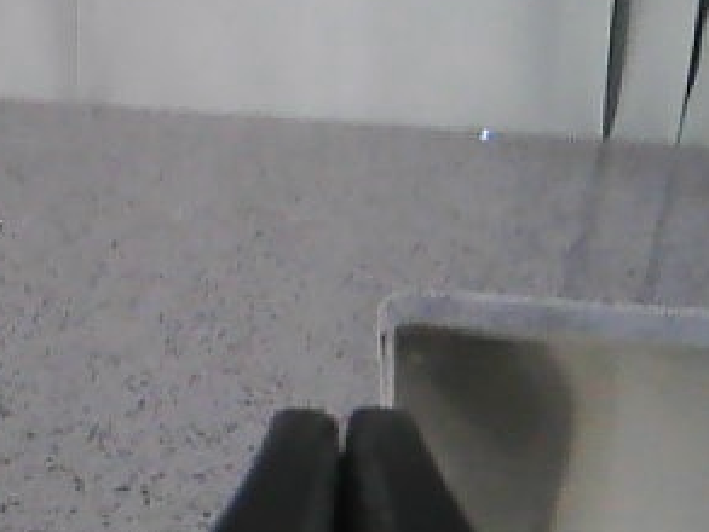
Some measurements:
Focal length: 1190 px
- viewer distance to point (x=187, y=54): 0.60 m
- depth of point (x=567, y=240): 0.52 m
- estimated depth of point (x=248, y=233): 0.50 m
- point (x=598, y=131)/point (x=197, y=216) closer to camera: point (x=197, y=216)
